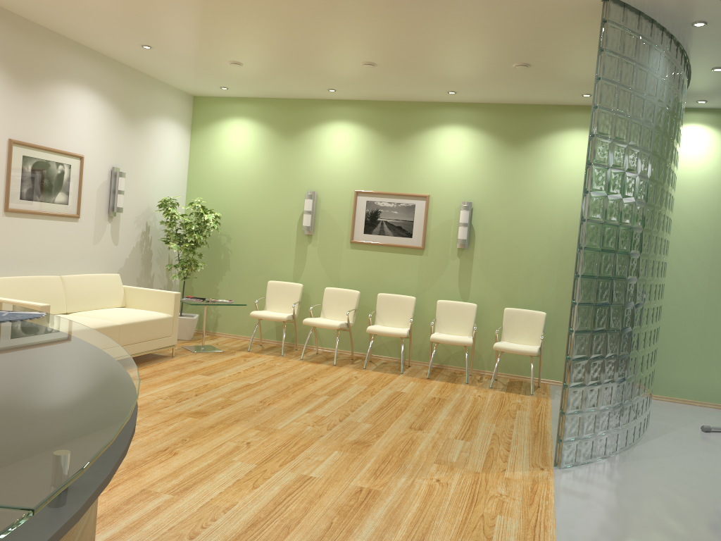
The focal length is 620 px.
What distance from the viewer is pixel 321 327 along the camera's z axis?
24.8 ft

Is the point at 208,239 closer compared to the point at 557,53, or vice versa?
the point at 557,53

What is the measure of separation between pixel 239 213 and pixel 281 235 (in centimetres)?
72

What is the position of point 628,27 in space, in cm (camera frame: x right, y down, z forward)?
(193, -175, 449)

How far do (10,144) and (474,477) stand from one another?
517cm

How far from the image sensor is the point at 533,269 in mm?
7582

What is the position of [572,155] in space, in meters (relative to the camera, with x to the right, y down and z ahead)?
(2.52, -1.37, 7.43)

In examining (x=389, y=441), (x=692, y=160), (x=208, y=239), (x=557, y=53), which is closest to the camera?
(x=389, y=441)

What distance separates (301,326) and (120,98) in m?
3.62

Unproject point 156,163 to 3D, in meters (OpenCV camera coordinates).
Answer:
(-2.68, -1.40, 8.20)

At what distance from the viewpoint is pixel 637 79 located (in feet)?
15.2

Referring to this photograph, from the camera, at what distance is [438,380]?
7.21 meters

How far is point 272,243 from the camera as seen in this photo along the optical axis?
28.1ft

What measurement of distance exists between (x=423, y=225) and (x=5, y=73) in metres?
4.81

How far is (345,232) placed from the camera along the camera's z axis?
27.1 feet

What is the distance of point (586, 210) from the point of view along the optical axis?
14.5 feet

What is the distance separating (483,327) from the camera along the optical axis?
7.76 m

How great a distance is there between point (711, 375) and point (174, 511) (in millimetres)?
6212

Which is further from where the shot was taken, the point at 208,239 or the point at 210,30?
the point at 208,239

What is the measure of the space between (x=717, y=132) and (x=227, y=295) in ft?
21.1

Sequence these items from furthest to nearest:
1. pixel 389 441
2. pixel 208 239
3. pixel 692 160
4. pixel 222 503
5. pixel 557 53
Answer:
pixel 208 239, pixel 692 160, pixel 557 53, pixel 389 441, pixel 222 503

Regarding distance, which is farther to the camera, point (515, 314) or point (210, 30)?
point (515, 314)

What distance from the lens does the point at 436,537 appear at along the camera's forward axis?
3268mm
